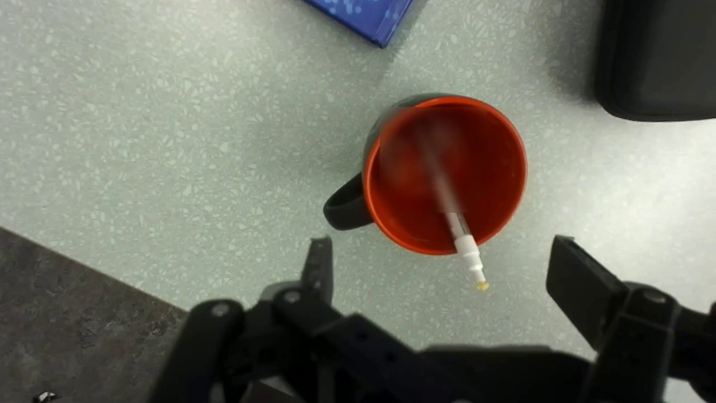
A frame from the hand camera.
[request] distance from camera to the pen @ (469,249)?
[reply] approx. 22.3 centimetres
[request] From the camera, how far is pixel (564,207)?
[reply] approx. 32.3 centimetres
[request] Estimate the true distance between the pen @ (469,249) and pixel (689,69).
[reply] approx. 16.7 centimetres
